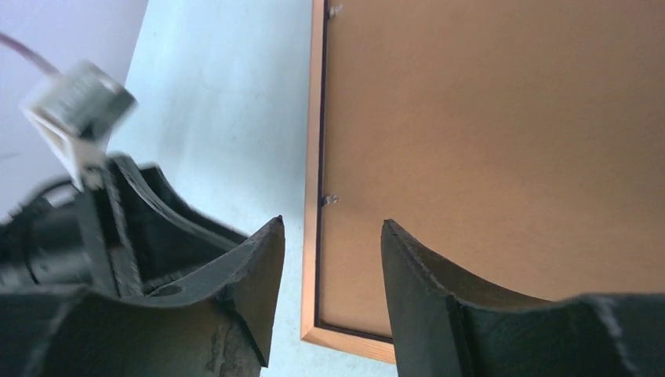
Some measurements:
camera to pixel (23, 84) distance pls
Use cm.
Depth: 57.4 cm.
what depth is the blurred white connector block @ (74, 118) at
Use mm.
The blurred white connector block @ (74, 118) sits about 196 mm away.
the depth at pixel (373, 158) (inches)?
Maybe 12.1 in.
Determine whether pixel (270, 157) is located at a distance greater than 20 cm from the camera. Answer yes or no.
yes
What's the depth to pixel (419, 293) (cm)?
Depth: 8.5 cm.
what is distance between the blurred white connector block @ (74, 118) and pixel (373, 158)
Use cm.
The distance is about 21.9 cm.
